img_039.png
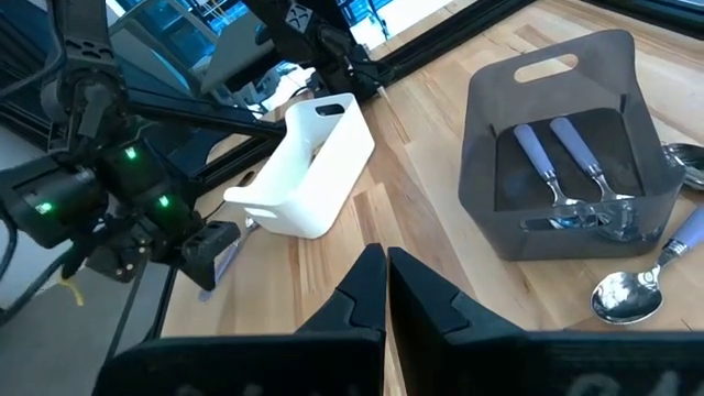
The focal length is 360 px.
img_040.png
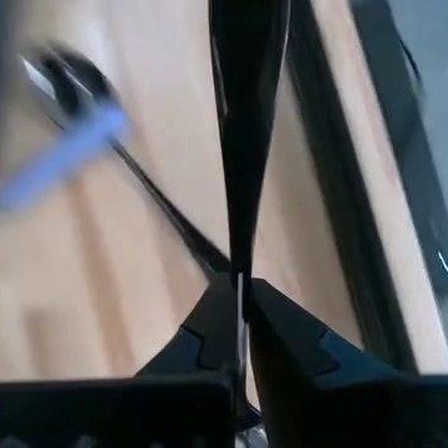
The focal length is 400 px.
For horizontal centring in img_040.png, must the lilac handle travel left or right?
right
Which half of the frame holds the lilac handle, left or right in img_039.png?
right
